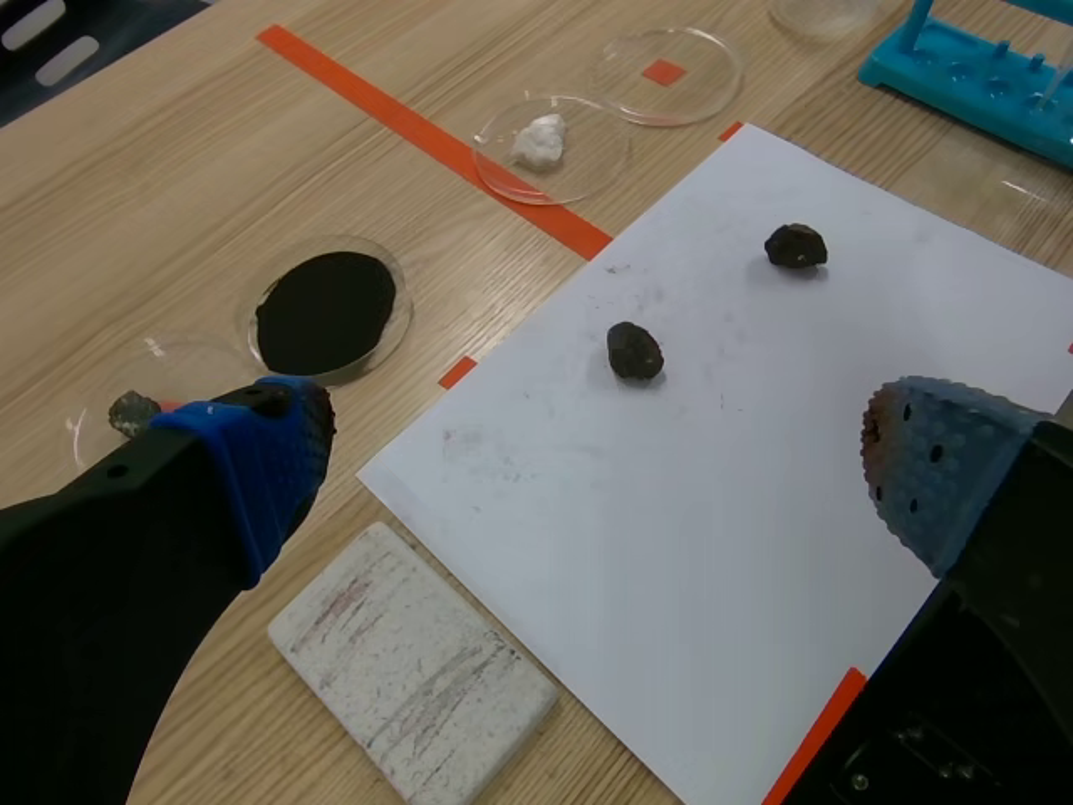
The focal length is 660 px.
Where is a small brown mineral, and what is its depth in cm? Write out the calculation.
Position in the image: (795, 247)
Edge pixels: (765, 245), (824, 245)
Size in pixels = 824 − 765 = 59 px
Real size ≈ 2.7 cm
Distance = focal length × real size / size in pixels = 660 × 2.7 / 59 = 30.2 cm
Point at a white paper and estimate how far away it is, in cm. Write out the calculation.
Position in the image: (676, 537)
Edge pixels: (594, 262), (928, 591)
Size in pixels = √((928 − 594)² + (591 − 262)²) = 469 px
Real size ≈ 20.9 cm
Distance = focal length × real size / size in pixels = 660 × 20.9 / 469 = 29.4 cm
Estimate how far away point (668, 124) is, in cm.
38.5
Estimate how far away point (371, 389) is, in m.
0.314
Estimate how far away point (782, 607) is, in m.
0.251
